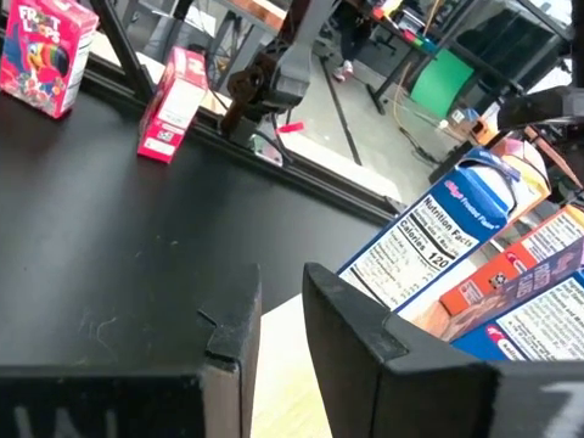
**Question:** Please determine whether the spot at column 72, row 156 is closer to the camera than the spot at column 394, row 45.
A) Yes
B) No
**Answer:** A

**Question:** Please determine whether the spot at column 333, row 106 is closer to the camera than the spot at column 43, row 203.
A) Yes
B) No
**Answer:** B

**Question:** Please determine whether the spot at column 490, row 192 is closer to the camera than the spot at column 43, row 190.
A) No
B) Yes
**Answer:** B

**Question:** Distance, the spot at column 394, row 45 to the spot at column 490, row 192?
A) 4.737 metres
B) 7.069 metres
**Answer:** A

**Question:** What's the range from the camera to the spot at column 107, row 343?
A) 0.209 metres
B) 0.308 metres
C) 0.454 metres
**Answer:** B

